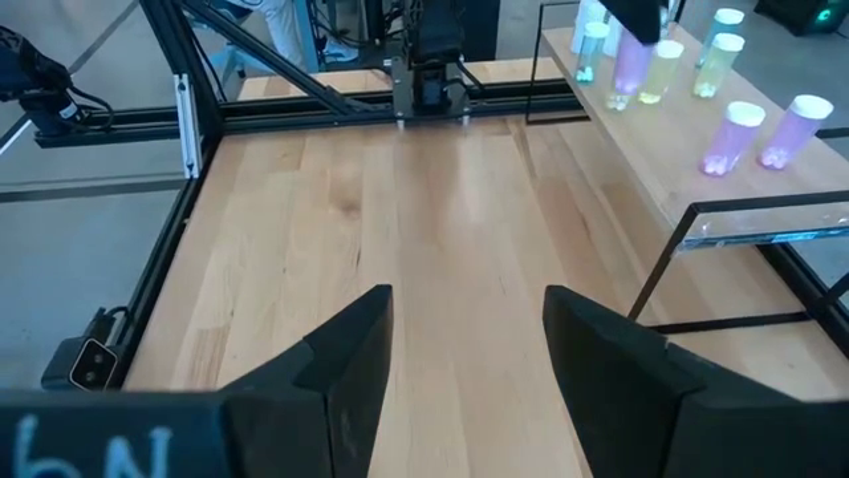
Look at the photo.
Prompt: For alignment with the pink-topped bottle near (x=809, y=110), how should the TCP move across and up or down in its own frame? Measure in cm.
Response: Shift 30.7 cm right and 3.1 cm up.

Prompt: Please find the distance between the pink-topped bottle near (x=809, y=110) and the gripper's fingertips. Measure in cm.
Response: About 40.6 cm straight-line.

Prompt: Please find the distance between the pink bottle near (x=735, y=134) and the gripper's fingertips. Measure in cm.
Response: About 36.4 cm straight-line.

